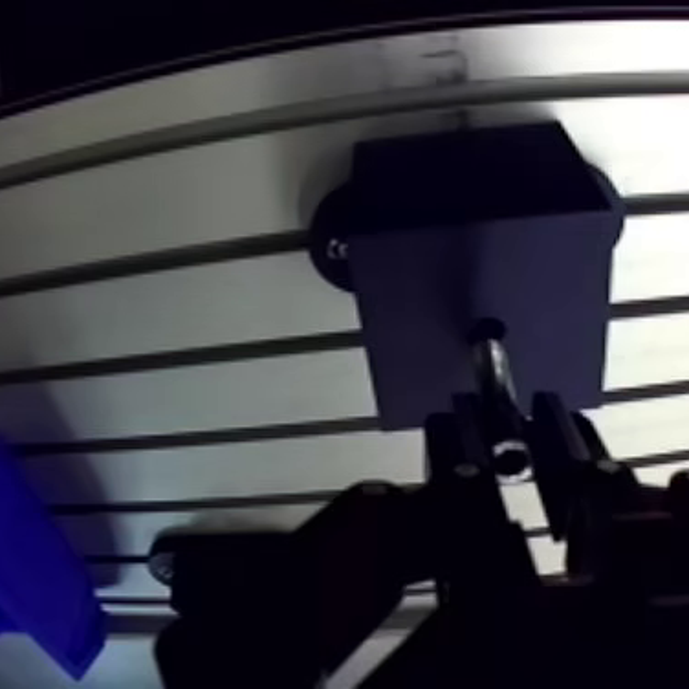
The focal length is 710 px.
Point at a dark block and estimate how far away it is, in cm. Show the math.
Location: (486, 211)
Edges: (354, 289), (609, 260)
Span in pixels = √((609 - 354)² + (289 - 260)²) = 257 px
Real span ≈ 7.3 cm
Distance from the camera = focal length × real span / span in pixels = 710 × 7.3 / 257 = 20.2 cm
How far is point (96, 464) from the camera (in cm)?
34.9
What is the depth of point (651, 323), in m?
0.291
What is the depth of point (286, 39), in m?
0.224
